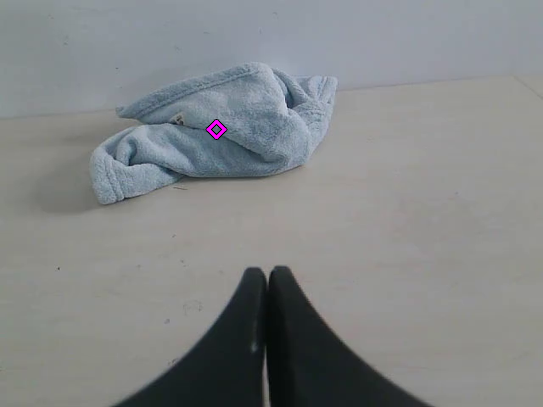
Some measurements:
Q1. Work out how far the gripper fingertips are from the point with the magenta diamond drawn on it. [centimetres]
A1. 37.4

